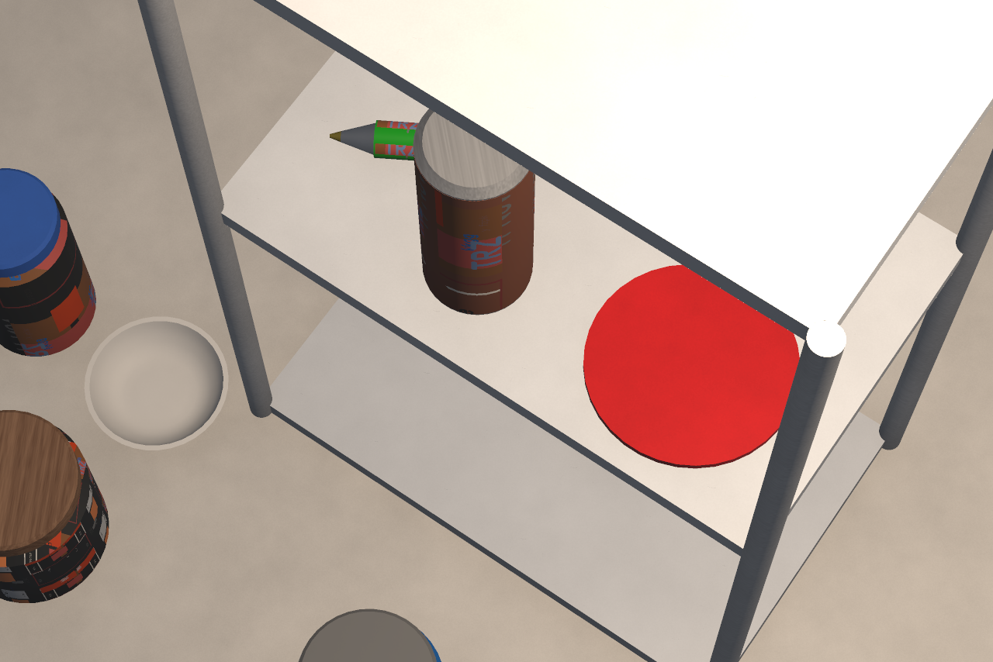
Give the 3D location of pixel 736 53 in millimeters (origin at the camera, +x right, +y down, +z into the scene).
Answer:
(90, -105, 917)

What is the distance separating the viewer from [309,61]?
1.528 metres

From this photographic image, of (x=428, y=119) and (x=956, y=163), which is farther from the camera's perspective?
(x=956, y=163)

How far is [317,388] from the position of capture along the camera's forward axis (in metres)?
1.430

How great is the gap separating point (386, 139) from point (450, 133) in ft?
0.439

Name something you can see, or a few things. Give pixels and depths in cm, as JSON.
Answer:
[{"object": "bowl", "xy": [156, 383], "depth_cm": 144.1}]

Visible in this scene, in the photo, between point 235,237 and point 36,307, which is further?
point 235,237

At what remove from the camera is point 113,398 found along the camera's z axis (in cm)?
143.5

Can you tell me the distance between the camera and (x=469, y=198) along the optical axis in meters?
1.041

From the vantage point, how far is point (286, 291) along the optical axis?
4.815 ft

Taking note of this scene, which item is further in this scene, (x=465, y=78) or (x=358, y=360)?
(x=358, y=360)

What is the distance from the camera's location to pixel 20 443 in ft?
4.358

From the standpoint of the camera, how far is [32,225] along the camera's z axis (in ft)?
4.406

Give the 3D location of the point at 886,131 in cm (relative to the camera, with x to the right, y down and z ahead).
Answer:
(14.5, -7.4, 90.4)

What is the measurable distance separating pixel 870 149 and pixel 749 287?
7.3cm

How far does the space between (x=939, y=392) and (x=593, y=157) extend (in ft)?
1.951

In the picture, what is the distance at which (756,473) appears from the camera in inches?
44.52

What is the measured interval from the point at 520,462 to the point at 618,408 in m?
0.279
